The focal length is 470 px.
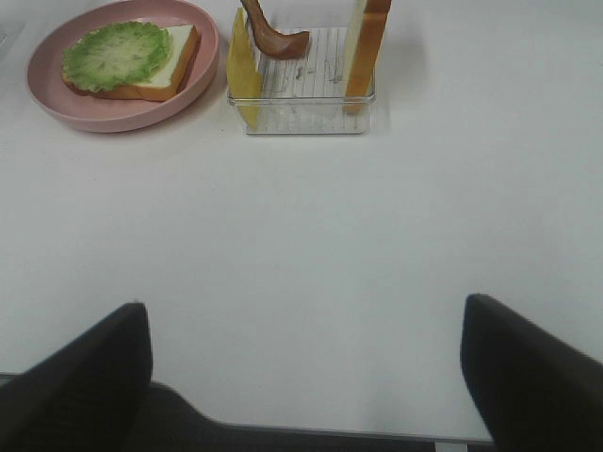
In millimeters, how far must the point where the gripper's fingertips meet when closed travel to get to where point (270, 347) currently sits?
225

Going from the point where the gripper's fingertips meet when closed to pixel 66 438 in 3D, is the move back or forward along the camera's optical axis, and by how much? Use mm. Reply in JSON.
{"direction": "back", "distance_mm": 41}

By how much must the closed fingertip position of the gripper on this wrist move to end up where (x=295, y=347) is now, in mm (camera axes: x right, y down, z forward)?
(-5, 67, 212)

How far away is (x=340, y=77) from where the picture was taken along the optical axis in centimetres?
49.3

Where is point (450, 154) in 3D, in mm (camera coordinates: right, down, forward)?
(133, -48, 421)

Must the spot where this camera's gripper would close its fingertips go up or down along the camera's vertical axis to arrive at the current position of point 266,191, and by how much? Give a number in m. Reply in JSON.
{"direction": "up", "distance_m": 0.046}

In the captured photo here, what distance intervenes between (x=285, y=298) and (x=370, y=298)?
63 millimetres

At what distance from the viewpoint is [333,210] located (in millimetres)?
397

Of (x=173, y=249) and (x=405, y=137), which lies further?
(x=405, y=137)

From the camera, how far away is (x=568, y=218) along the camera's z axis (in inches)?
14.74

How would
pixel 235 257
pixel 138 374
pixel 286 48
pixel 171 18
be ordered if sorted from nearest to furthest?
pixel 138 374 < pixel 235 257 < pixel 286 48 < pixel 171 18

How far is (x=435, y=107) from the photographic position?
45.7 centimetres

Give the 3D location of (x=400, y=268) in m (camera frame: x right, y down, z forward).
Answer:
(0.076, 0.046, 0.361)

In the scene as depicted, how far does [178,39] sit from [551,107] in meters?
0.384

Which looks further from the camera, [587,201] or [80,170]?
[80,170]

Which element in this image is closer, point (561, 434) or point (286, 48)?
point (561, 434)

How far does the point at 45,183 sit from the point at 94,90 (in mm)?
104

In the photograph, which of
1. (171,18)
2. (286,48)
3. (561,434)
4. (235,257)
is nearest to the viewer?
(561,434)

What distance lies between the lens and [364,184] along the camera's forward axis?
41.0 centimetres

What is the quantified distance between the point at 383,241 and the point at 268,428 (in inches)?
6.33

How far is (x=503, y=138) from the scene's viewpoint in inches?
16.79

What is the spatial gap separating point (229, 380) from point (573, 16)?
51.3 centimetres

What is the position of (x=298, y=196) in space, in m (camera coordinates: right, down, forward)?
(-0.003, -0.010, 0.409)

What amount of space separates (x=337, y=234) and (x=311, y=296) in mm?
58

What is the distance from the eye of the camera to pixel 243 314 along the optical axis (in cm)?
35.0

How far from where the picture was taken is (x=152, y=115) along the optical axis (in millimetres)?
450

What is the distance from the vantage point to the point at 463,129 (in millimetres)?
437
